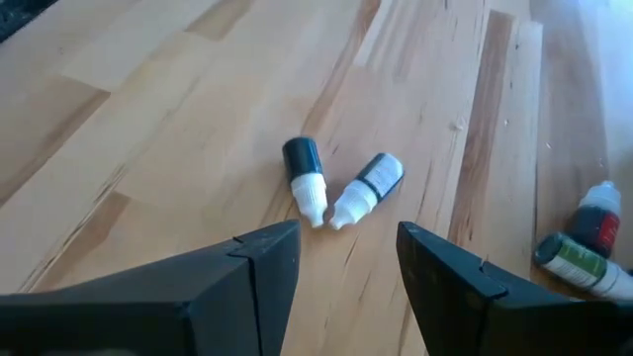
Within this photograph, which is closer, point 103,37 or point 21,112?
point 21,112

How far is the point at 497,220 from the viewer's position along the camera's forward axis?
17.6cm

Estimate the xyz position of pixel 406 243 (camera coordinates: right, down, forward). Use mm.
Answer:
(25, 20, 95)

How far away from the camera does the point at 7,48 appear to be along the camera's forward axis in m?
0.217

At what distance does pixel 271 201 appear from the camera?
0.570ft

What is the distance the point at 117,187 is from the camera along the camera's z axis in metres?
0.172

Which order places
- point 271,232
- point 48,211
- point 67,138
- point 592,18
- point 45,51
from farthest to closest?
point 592,18 > point 45,51 > point 67,138 > point 48,211 > point 271,232

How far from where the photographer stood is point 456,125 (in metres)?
0.207

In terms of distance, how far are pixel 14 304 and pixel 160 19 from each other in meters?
0.259

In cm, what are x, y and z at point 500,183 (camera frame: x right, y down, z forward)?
(10.5, 0.4, 18.8)

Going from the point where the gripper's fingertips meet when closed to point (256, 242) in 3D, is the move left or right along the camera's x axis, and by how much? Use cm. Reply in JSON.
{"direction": "left", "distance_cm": 2.7}

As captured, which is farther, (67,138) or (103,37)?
(103,37)

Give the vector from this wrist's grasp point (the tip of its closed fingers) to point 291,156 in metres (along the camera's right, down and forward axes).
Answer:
(-0.027, -0.029, 0.060)

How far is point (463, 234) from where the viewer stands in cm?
17.1

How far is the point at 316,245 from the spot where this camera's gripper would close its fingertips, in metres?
0.058

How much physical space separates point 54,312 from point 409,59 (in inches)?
9.56

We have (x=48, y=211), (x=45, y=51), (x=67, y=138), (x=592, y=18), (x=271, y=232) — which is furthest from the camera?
(x=592, y=18)

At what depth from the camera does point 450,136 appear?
0.202 m

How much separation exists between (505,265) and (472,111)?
103 mm

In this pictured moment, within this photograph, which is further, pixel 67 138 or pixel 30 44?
pixel 30 44

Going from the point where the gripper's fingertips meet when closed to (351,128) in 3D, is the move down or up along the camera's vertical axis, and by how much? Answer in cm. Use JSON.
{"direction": "up", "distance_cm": 4.9}

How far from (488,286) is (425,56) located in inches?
8.35

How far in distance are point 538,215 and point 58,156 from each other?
0.895ft

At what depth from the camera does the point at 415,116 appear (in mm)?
209

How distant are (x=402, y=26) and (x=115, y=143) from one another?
0.723 feet

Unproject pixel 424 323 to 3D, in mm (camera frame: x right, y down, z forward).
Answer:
(27, 39, 85)

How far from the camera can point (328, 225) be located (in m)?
0.168
